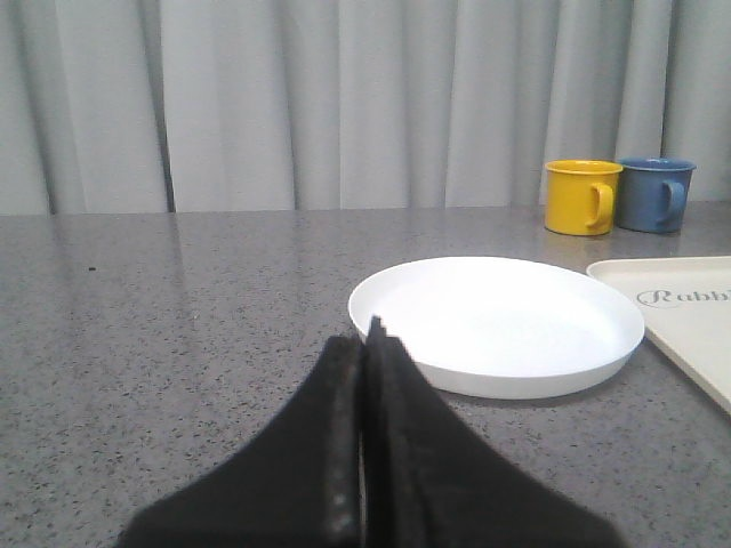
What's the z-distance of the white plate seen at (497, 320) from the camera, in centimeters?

39

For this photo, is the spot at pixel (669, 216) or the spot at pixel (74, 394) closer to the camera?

spot at pixel (74, 394)

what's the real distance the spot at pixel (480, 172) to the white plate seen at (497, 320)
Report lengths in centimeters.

35

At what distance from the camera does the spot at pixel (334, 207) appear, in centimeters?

72

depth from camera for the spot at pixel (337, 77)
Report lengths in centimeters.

67

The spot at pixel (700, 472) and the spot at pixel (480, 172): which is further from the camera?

spot at pixel (480, 172)

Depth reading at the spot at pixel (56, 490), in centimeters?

24

